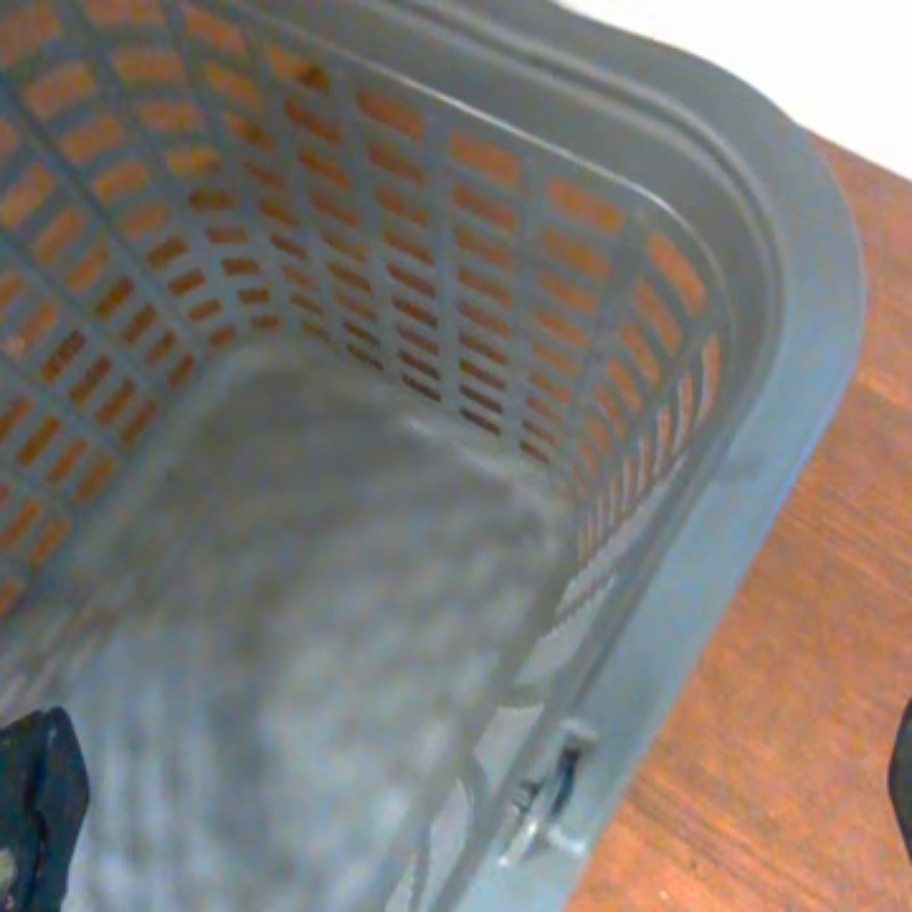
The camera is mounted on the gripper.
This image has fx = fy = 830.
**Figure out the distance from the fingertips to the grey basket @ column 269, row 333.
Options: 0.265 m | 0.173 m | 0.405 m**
0.405 m

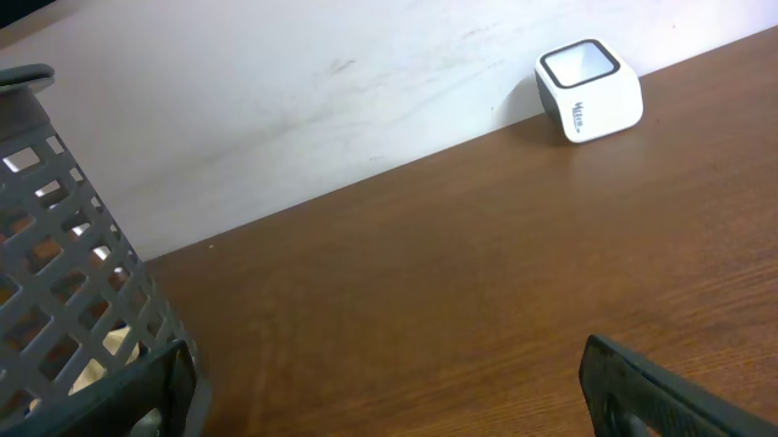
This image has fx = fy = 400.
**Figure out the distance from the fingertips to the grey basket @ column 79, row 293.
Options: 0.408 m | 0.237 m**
0.237 m

